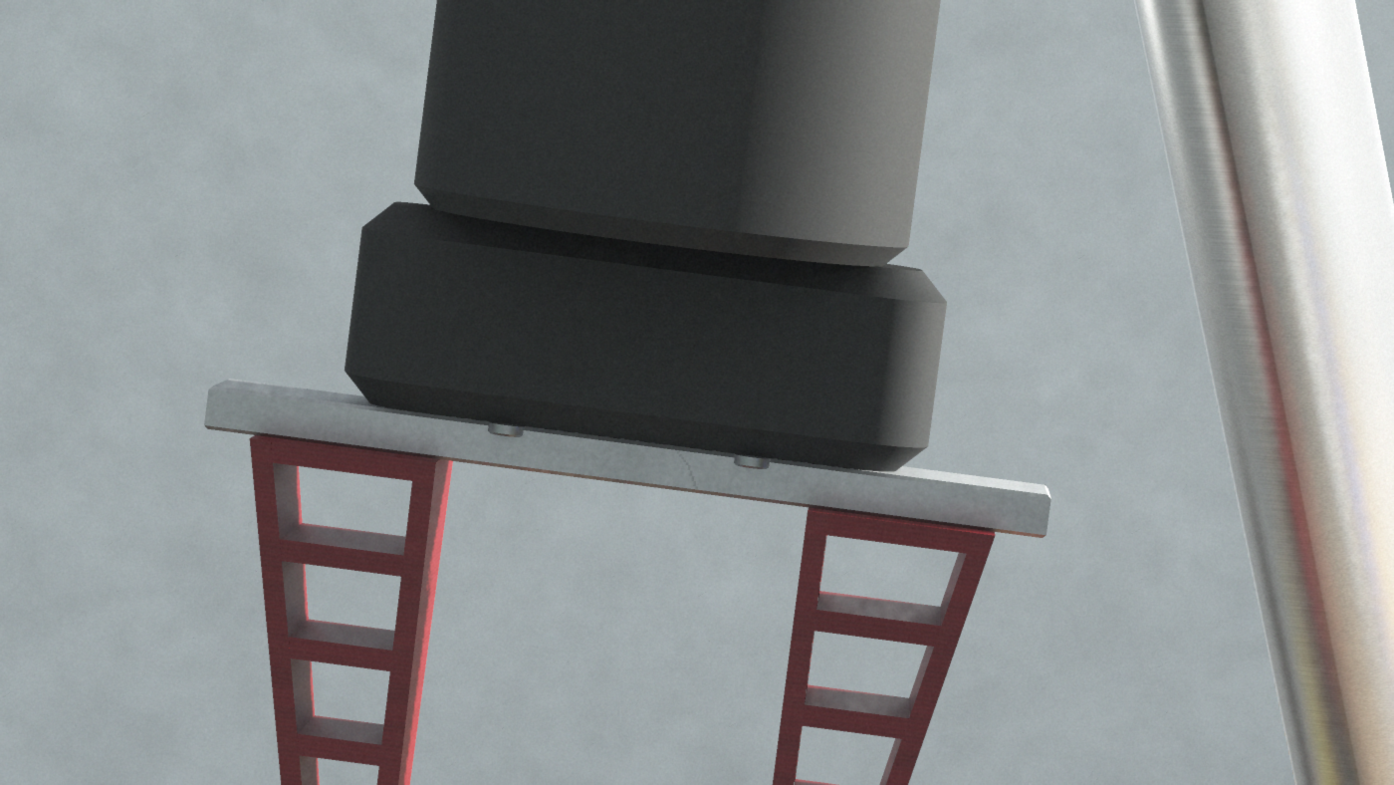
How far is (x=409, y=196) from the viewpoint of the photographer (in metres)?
3.53

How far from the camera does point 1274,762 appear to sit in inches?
141.90

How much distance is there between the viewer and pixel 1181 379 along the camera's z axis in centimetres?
351.3

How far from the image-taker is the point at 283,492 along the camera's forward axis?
76.8 cm

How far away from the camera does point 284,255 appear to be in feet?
11.65

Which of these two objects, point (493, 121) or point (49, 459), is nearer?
point (493, 121)

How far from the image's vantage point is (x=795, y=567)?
3.59 meters

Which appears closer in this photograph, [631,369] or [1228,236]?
[631,369]

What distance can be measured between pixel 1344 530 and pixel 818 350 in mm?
424

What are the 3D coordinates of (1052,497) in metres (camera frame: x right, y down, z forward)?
(0.227, 0.067, 3.553)

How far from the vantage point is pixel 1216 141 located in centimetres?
113.2

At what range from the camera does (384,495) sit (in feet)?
11.83

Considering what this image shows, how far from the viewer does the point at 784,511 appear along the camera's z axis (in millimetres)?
3578

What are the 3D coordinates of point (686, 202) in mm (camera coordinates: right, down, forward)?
(-1, -25, 735)

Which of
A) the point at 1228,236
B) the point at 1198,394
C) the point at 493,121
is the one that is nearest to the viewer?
the point at 493,121

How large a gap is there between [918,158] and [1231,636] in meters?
2.83

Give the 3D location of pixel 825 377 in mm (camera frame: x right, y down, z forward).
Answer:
(18, -2, 757)

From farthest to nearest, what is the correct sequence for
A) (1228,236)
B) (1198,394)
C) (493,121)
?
(1198,394)
(1228,236)
(493,121)

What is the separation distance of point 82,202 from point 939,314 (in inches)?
111.28

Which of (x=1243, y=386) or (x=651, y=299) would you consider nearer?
(x=651, y=299)

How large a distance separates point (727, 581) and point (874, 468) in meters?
2.84

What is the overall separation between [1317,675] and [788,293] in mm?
447

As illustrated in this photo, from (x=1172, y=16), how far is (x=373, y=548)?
0.40m
